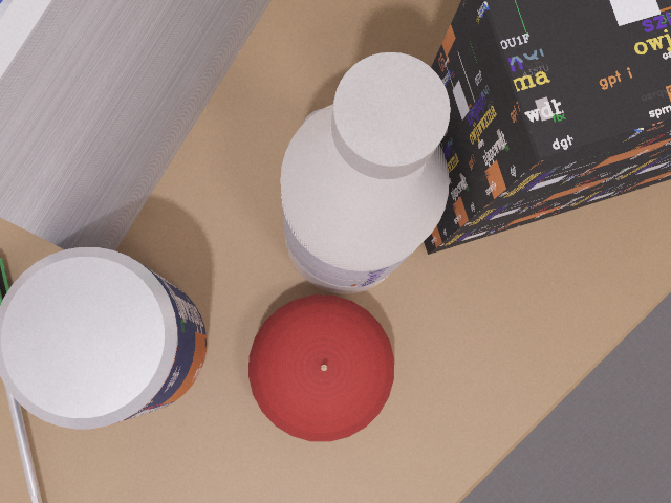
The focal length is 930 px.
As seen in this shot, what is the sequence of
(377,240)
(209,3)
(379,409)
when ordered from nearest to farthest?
(377,240) < (209,3) < (379,409)

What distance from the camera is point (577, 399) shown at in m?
1.15

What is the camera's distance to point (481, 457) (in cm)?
45.7

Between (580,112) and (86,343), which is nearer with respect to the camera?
(580,112)

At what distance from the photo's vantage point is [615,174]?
1.177 feet

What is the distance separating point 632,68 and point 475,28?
47 millimetres

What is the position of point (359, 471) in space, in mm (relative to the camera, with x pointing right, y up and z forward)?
(11, -107, 454)

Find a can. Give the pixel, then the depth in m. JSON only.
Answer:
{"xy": [96, 339], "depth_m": 0.336}

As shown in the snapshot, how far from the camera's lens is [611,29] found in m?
0.26

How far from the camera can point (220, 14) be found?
408 mm

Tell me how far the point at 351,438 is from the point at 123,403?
0.500 ft

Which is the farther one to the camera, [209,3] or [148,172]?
[148,172]

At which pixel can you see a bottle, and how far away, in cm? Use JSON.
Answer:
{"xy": [367, 174], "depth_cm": 25.2}

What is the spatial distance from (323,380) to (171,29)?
0.16 meters

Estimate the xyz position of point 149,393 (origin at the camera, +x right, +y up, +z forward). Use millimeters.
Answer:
(-67, -51, 337)

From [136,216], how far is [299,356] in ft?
0.40

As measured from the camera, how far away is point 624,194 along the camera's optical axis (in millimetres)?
477

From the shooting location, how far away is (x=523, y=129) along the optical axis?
0.26 meters

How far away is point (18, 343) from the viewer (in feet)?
1.10
